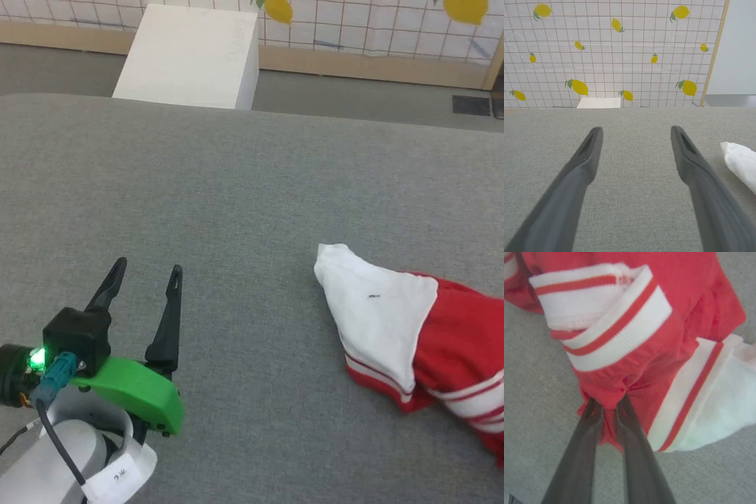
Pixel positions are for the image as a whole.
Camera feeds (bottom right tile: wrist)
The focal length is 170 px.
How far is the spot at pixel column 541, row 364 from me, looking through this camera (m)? Somewhere near 0.12 m.
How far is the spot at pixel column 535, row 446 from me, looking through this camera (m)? Somewhere near 0.12 m.
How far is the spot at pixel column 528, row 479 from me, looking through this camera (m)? Somewhere near 0.12 m.
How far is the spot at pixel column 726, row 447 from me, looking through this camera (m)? Somewhere near 0.14 m.
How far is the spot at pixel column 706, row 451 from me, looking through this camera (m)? Somewhere near 0.14 m.
